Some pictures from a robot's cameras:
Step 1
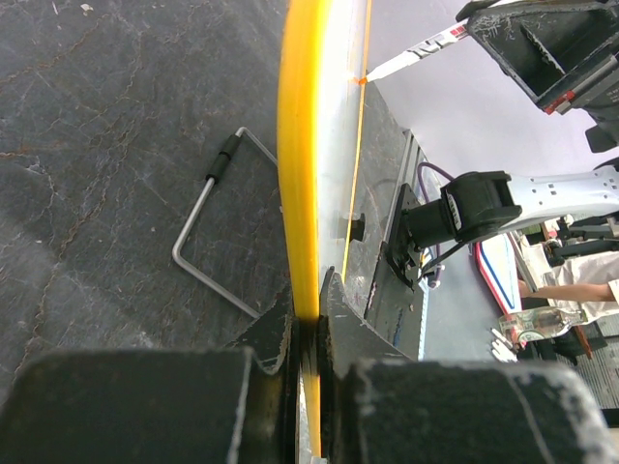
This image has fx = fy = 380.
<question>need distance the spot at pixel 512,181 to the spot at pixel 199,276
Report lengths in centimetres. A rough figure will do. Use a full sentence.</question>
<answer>Measured point to point, the spot at pixel 512,181 and the spot at pixel 199,276 are 42 cm apart.</answer>
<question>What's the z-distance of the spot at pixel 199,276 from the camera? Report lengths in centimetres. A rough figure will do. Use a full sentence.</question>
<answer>The spot at pixel 199,276 is at a depth of 25 cm.</answer>
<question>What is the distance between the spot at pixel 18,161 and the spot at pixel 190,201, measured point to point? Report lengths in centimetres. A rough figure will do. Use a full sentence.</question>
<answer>The spot at pixel 18,161 and the spot at pixel 190,201 are 10 cm apart.</answer>
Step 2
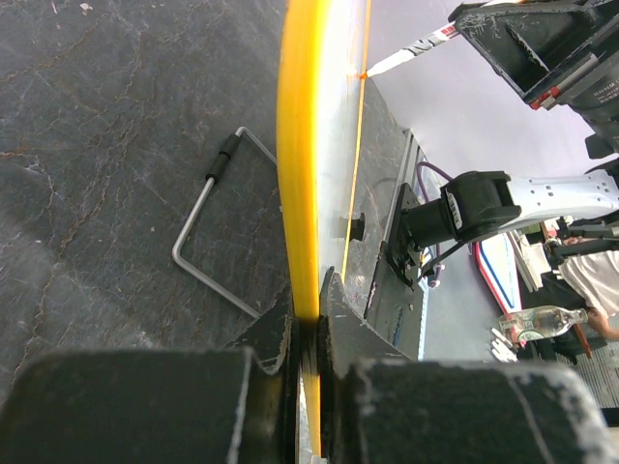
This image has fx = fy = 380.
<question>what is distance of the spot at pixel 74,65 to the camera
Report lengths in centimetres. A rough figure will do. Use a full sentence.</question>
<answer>The spot at pixel 74,65 appears at a camera distance of 23 cm.</answer>
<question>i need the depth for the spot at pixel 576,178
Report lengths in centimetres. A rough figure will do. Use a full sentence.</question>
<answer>Seen from the camera, the spot at pixel 576,178 lies at a depth of 50 cm.</answer>
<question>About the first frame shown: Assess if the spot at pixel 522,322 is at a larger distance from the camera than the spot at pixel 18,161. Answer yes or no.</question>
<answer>Yes</answer>
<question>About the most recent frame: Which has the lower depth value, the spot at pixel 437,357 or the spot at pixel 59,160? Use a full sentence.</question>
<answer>Measured from the camera, the closer of the spot at pixel 437,357 and the spot at pixel 59,160 is the spot at pixel 59,160.</answer>
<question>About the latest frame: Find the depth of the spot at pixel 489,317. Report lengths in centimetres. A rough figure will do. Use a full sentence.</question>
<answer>The camera is separated from the spot at pixel 489,317 by 83 cm.</answer>
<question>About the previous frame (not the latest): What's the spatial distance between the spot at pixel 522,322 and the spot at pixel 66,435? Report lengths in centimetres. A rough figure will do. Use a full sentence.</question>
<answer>A string stretched from the spot at pixel 522,322 to the spot at pixel 66,435 would measure 98 cm.</answer>
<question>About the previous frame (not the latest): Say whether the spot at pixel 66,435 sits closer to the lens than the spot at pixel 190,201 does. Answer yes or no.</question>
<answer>Yes</answer>
